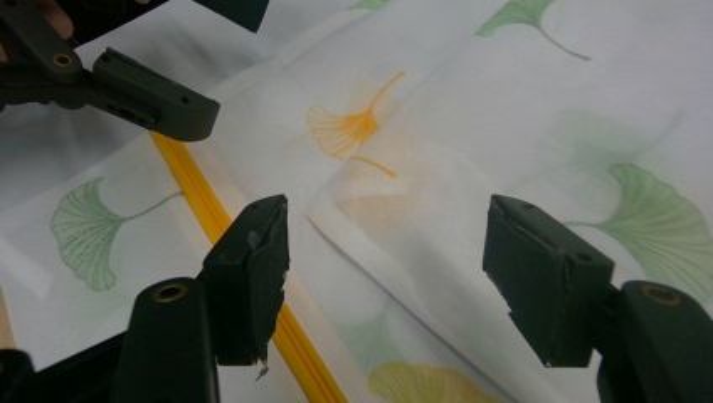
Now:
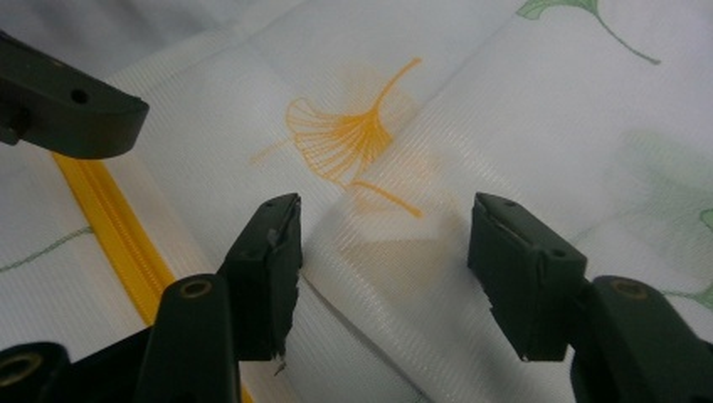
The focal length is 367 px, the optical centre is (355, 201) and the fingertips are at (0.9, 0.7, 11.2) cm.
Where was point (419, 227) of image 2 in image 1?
[395, 187]
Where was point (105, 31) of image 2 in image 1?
[190, 71]
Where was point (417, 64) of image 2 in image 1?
[402, 76]
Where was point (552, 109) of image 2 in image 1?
[500, 100]
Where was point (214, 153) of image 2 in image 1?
[258, 144]
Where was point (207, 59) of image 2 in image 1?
[255, 84]
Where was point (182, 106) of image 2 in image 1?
[239, 116]
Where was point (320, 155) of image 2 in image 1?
[330, 142]
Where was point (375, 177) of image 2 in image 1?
[367, 153]
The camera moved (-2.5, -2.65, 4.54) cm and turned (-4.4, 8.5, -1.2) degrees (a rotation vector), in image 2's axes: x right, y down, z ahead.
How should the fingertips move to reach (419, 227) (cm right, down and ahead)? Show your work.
In image 1: (395, 187)
Lens distortion: small
With the camera's turn undone = (395, 187) rotated by (4.4, -8.5, 1.2) degrees = (341, 159)
Shift in x = 341 - 419 = -78 px
Pixels from centre = 341 - 355 = -14 px
Depth = (focal length * move right - pixels from centre * move ahead) / shift = (367 * (-2.5) - (-14) * 4.54) / (-78) = (-917.5 - (-63.56)) / (-78) = -853.94 / (-78) = 10.9 cm
Right of the camera = (x - centre x) * depth / focal length = (419 - 355) * 10.9 / 367 = 1.9 cm
Down from the camera = (y - centre y) * depth / focal length = (227 - 201) * 10.9 / 367 = 0.8 cm
Offset = (right, down, depth) - fingertips = (1.9, 0.8, 10.9) - (0.9, 0.7, 11.2) = (1.0, 0.1, -0.3) cm
If I closed now, would that point be between the fingertips? yes
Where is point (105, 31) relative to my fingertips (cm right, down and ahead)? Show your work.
In image 1: (190, 71)
Lens distortion: small
With the camera's turn undone = (190, 71) rotated by (4.4, -8.5, 1.2) degrees = (116, 21)
Shift in x = 116 - 105 = 11 px
Pixels from centre = 116 - 355 = -239 px
Depth = (focal length * move right - pixels from centre * move ahead) / shift = (367 * (-2.5) - (-239) * 4.54) / 11 = (-917.5 - (-1085.06)) / 11 = 167.56 / 11 = 15.2 cm
Right of the camera ≈ -10.5 cm
Down from the camera ≈ -7.1 cm
Offset = (right, down, depth) - fingertips = (-10.5, -7.1, 15.2) - (0.9, 0.7, 11.2) = (-11.4, -7.8, 4.0) cm
If I closed now, would that point be between the fingertips? no
